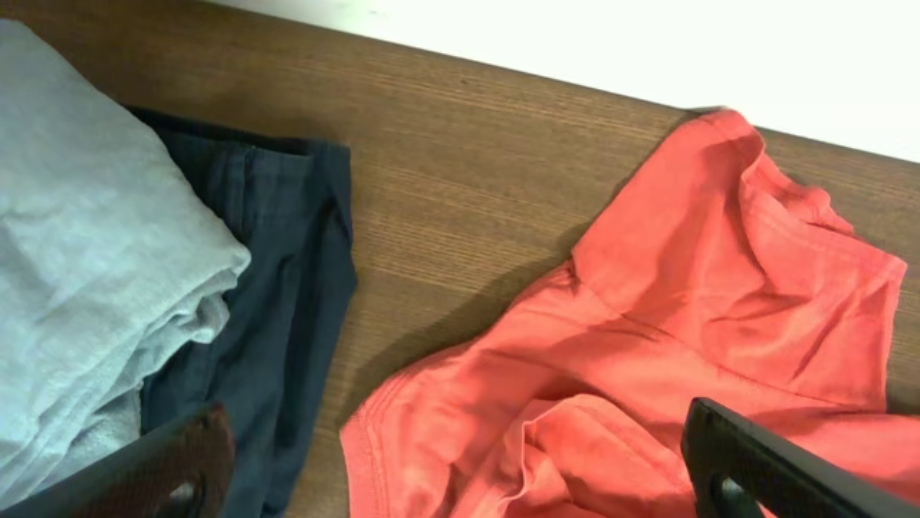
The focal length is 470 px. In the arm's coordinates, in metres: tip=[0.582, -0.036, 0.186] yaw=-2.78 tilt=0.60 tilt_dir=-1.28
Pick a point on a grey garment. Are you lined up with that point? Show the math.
Grey garment: pixel (86, 274)
Where the gripper would land if lowered straight down: (443, 363)
Offset right in the image ≈ -0.151 m
Offset up in the image ≈ 0.040 m
Image right, in the arm's axes = (cos(yaw), sin(yaw)) = (cos(-2.78), sin(-2.78)) = (-0.935, -0.354)
Image up, in the arm's axes = (-sin(yaw), cos(yaw)) = (0.354, -0.935)
Move = offset right × image right + offset up × image up = -0.151 × (-0.935, -0.354) + 0.040 × (0.354, -0.935) = (0.155, 0.016) m
Target = tip + move = (0.582, -0.036) + (0.155, 0.016) = (0.737, -0.020) m
Length of the move = √(0.155² + 0.016²) = 0.156 m
Lined up (within 0.02 m)? 0.156 ≥ 0.02, so no
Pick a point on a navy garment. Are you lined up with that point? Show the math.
Navy garment: pixel (281, 288)
Where the gripper would land if lowered straight down: (443, 363)
Offset right in the image ≈ -0.089 m
Offset up in the image ≈ 0.040 m
Image right, in the arm's axes = (cos(yaw), sin(yaw)) = (cos(-2.78), sin(-2.78)) = (-0.935, -0.354)
Image up, in the arm's axes = (-sin(yaw), cos(yaw)) = (0.354, -0.935)
Move = offset right × image right + offset up × image up = -0.089 × (-0.935, -0.354) + 0.040 × (0.354, -0.935) = (0.097, -0.006) m
Target = tip + move = (0.582, -0.036) + (0.097, -0.006) = (0.679, -0.042) m
Length of the move = √(0.097² + (-0.006)²) = 0.097 m
Lined up (within 0.02 m)? 0.097 ≥ 0.02, so no
